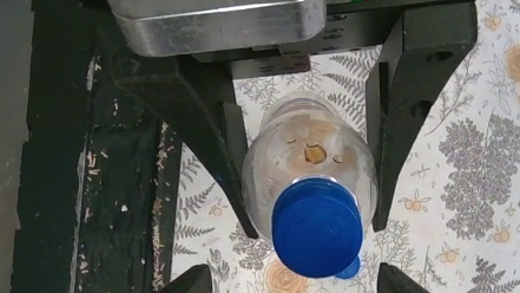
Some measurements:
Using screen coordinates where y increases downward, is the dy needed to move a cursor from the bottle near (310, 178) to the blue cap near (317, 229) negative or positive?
positive
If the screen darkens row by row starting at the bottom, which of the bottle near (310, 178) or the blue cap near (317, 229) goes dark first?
the blue cap
